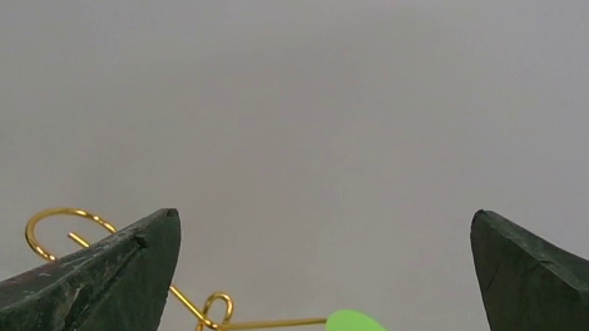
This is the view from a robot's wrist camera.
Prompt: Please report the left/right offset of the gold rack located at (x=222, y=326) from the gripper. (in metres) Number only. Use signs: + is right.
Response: -0.070

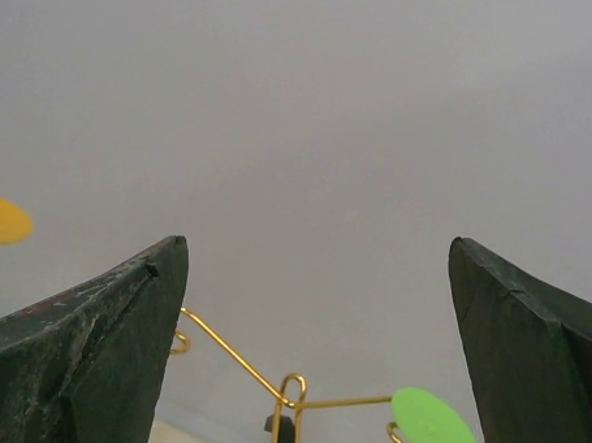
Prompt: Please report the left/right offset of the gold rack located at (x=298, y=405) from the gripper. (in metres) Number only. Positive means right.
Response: -0.019

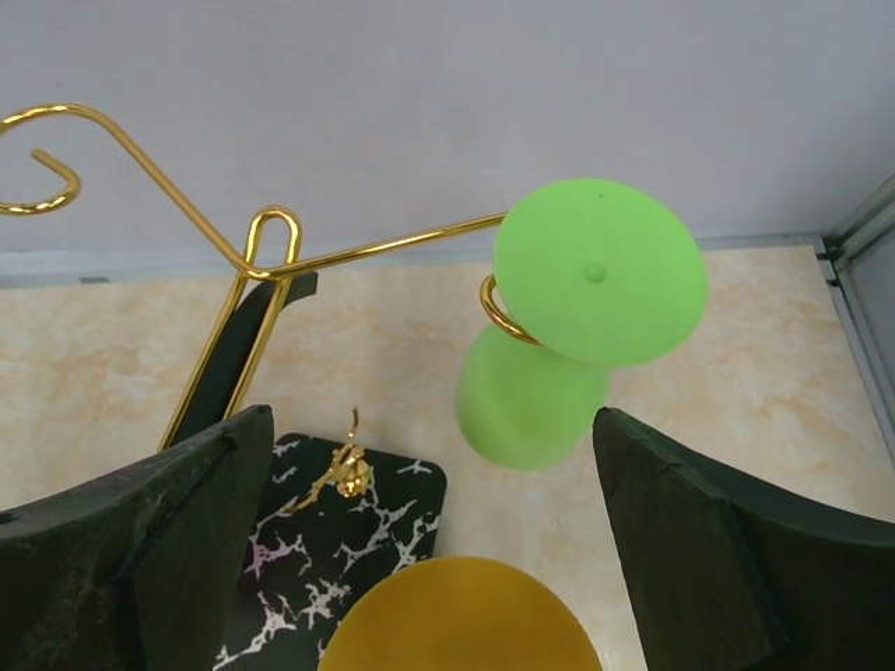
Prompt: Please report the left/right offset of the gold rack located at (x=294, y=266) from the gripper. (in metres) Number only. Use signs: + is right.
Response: -0.050

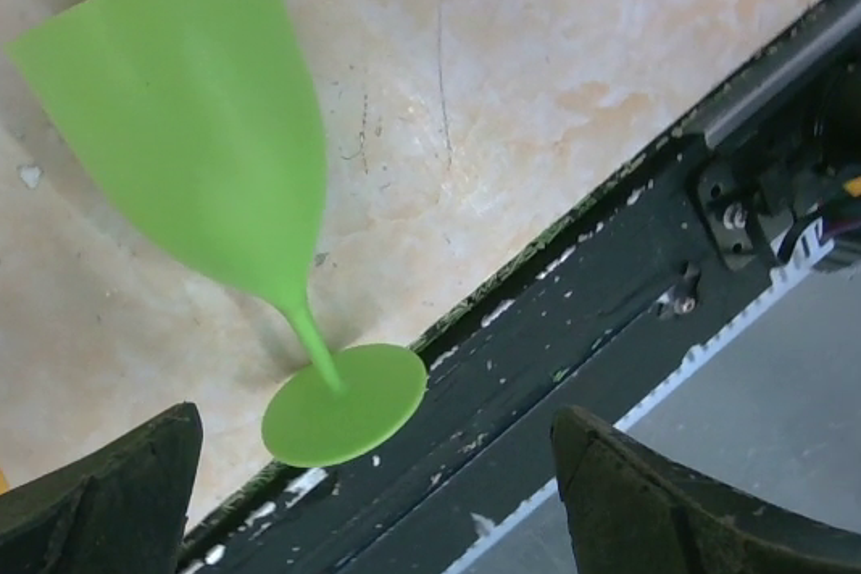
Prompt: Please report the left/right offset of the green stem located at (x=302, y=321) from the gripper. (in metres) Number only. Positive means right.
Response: -0.029

